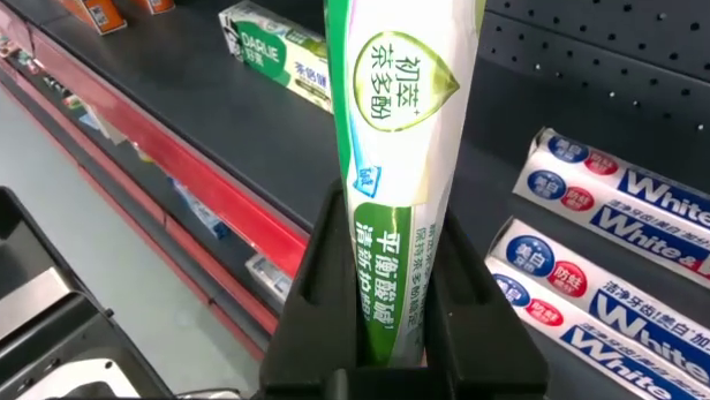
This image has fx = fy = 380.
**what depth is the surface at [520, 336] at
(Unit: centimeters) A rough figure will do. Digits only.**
7

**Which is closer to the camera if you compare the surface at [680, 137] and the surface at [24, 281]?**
surface at [680, 137]

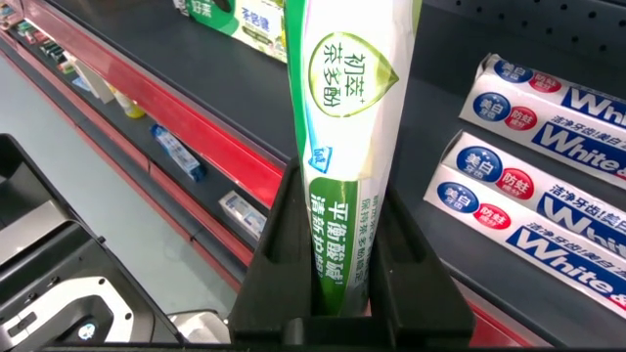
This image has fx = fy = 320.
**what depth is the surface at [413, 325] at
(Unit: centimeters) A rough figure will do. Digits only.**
7

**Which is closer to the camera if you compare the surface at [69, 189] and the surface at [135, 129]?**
surface at [135, 129]

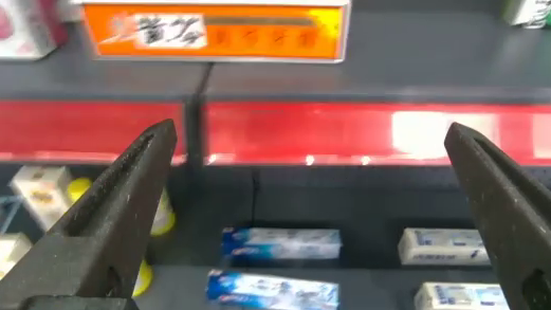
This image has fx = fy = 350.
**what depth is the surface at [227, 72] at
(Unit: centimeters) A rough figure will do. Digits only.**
24

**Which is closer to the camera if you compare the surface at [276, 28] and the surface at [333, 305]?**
surface at [276, 28]

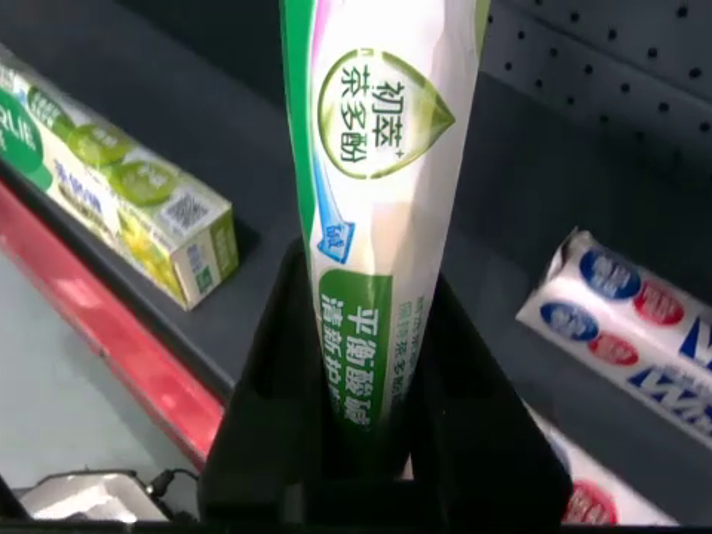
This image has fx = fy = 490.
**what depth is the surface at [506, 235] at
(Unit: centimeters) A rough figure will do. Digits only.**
30

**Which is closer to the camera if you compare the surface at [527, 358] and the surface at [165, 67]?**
surface at [527, 358]

